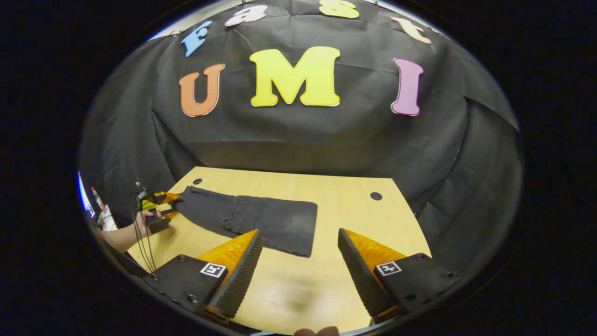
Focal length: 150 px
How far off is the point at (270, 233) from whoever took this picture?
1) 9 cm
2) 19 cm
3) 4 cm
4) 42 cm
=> 4
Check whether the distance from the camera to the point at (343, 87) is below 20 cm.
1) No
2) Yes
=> 1
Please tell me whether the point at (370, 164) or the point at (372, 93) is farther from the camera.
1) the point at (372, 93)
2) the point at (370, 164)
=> 2
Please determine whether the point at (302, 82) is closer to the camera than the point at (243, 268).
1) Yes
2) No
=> 2
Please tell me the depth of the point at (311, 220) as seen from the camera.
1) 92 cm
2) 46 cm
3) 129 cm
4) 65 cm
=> 2
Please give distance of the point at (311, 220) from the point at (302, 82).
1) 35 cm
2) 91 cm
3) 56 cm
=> 3
